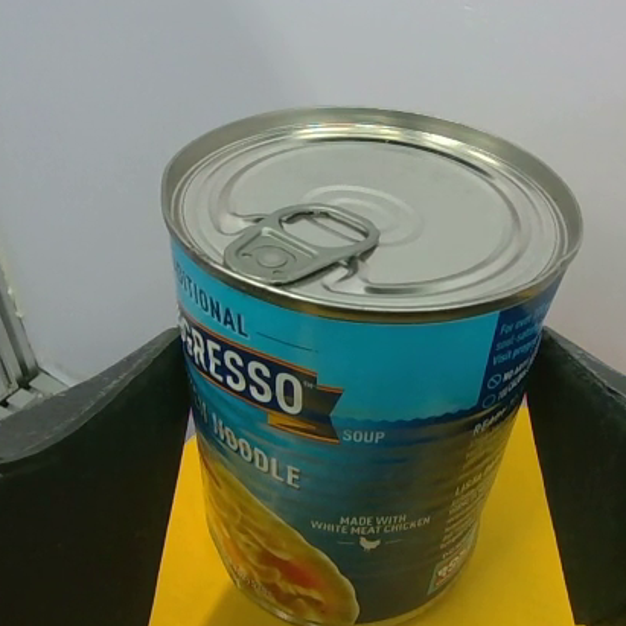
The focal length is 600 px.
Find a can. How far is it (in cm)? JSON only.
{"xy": [372, 258], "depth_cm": 10.1}
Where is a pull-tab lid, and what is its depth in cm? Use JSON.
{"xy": [338, 212], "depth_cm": 11.1}
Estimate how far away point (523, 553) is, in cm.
17.8
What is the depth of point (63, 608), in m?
0.083
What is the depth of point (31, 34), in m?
0.435
